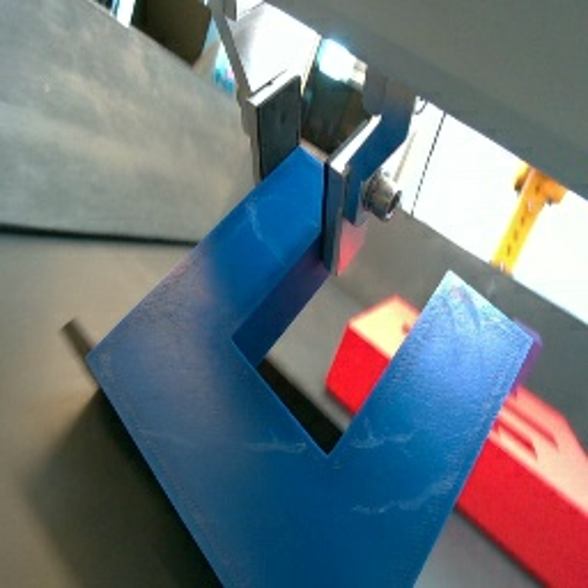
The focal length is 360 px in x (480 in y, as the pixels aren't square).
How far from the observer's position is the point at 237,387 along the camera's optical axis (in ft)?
0.484

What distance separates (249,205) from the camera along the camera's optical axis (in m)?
0.194

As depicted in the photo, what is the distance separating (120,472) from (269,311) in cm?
9.0

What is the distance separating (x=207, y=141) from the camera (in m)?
0.521

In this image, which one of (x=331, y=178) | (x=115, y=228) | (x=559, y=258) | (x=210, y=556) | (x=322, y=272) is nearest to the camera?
(x=210, y=556)

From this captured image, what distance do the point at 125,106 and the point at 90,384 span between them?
0.931ft

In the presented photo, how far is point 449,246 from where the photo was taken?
0.565 m

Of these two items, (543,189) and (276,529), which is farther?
(543,189)

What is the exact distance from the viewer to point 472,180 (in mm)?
1520

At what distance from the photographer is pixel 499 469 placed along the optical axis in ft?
0.870

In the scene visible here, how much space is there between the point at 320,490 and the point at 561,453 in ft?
1.019

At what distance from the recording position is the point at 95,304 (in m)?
0.258

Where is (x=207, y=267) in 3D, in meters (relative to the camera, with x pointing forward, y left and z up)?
(0.175, 0.039, 0.009)

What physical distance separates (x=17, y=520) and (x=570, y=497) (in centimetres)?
32.5

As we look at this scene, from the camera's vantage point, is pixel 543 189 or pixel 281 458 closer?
pixel 281 458

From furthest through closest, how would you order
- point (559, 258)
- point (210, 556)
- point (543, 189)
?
1. point (559, 258)
2. point (543, 189)
3. point (210, 556)

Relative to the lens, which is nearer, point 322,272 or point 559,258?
point 322,272

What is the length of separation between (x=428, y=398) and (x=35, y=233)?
30.8 centimetres

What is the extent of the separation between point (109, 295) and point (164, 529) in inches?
6.44

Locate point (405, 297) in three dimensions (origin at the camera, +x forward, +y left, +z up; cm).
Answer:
(58.9, -19.4, -0.5)

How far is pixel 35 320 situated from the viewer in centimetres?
21.6

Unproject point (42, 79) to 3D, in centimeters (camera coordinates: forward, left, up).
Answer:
(31.6, 21.8, 14.3)

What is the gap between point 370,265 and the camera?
2.021 ft
